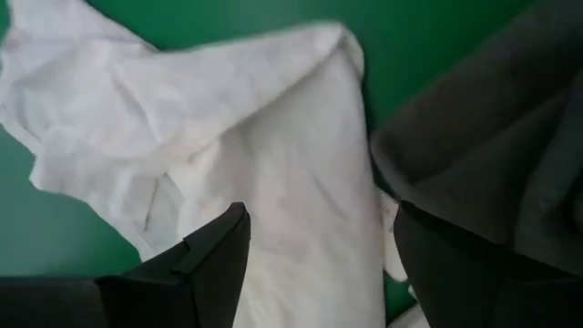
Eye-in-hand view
Answer this for the image: the spot at [521, 79] closer to the camera than the spot at [205, 135]? Answer yes or no.
Yes
quick q: the spot at [197, 272] under 10 cm from the cam? Answer yes or no.
Yes
Work out how far the spot at [436, 70] is from the camera's viewpoint. Tell me briefly.
Roughly 15.3 cm from the viewpoint.
Relative to the camera, is the spot at [240, 279] nearer than the spot at [370, 281]? Answer yes or no.
Yes
Quick sanity check: the spot at [486, 302] more than 3 cm out from the camera? Answer yes or no.
Yes
What's the length of the vector from the spot at [521, 79] to the spot at [486, 302]? Tell me briefly.
Straight line: 11.5 cm.
how far is the spot at [205, 135] from the spot at [436, 70] in real life
Tell me briefly.
Somewhere around 12.9 cm.
